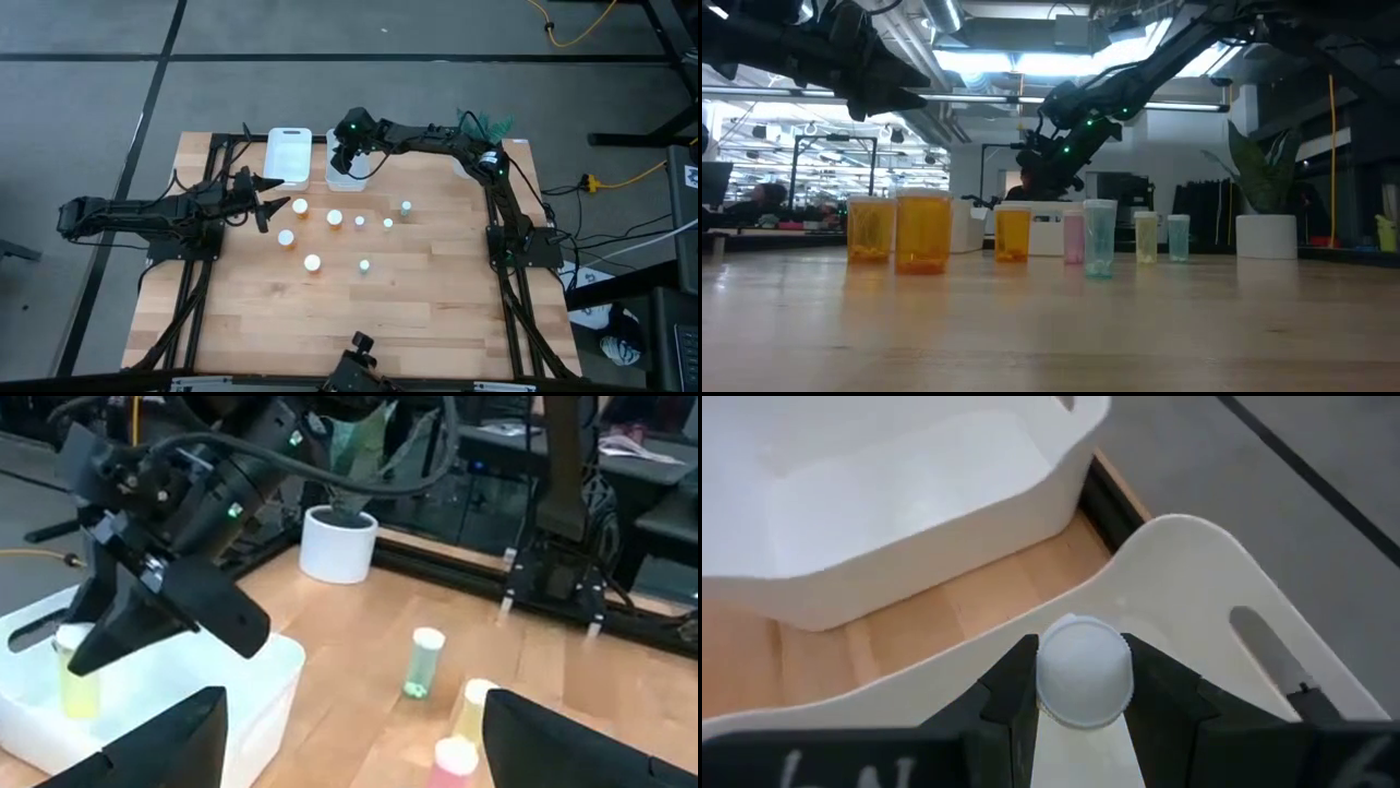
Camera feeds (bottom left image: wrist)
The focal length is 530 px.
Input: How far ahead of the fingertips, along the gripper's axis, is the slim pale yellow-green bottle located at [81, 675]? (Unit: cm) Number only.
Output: 19.9
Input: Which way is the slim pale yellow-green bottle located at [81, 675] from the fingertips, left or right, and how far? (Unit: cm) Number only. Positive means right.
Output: -15.1
